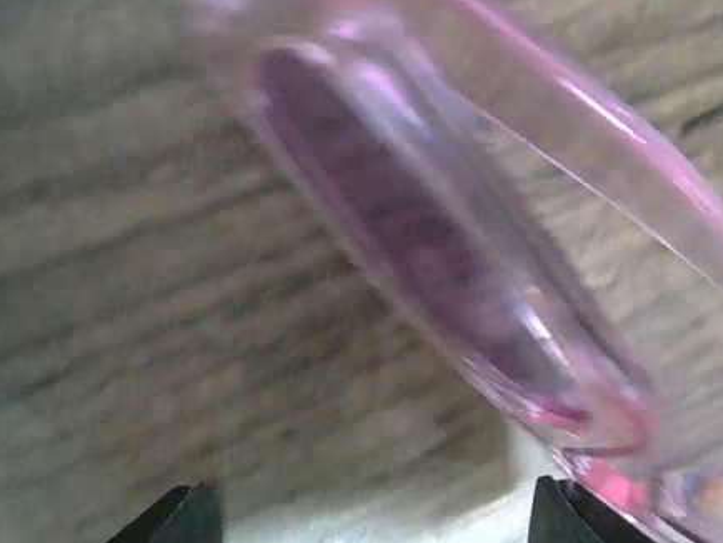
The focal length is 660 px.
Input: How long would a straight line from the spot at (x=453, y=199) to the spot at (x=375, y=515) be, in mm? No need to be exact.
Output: Best guess: 50 mm.
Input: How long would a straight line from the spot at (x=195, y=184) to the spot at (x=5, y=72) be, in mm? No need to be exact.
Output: Best guess: 26 mm.
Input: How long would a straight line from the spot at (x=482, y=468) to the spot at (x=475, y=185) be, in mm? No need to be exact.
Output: Best guess: 44 mm.
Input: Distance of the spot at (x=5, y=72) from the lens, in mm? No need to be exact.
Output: 80 mm.
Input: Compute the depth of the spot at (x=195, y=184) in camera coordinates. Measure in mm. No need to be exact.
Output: About 87 mm from the camera.
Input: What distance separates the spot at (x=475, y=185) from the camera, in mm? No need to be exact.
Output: Its depth is about 92 mm.
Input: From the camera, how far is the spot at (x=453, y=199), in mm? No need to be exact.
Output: Roughly 92 mm from the viewpoint.
